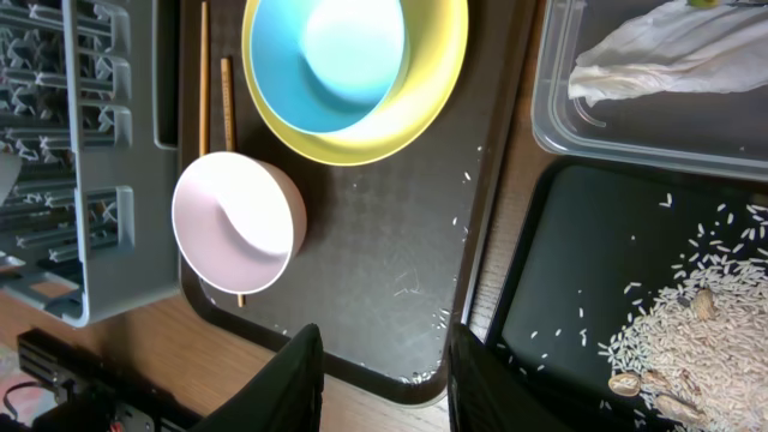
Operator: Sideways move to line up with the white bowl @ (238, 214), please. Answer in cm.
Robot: 13.6 centimeters left.
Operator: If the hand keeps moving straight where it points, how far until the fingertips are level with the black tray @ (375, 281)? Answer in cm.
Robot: 20.8 centimeters.
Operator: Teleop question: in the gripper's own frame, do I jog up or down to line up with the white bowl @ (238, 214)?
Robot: Down.
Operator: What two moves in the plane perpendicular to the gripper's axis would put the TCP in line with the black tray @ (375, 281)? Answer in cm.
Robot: 0.6 centimeters left and 12.0 centimeters down.
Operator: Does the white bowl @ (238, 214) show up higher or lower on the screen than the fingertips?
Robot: Higher.
